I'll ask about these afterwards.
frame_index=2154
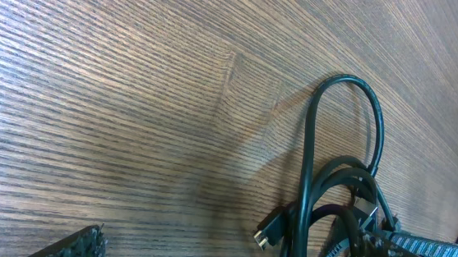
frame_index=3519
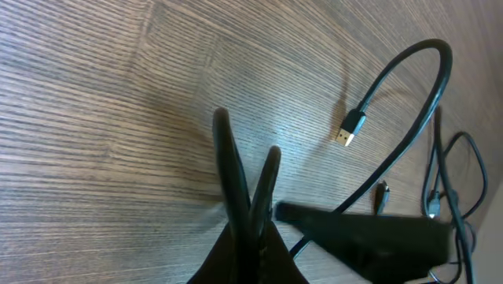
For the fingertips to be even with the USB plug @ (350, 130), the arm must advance 139 mm.
